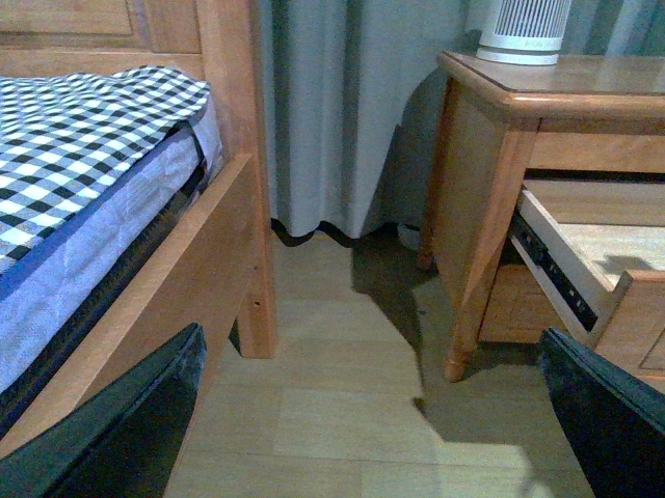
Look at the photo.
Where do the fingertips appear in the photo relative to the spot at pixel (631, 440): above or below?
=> above
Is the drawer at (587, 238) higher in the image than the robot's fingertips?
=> yes
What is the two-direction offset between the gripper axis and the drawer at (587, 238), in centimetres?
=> 25.7 centimetres right, 12.9 centimetres down
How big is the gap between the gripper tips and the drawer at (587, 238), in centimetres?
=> 41.6 centimetres
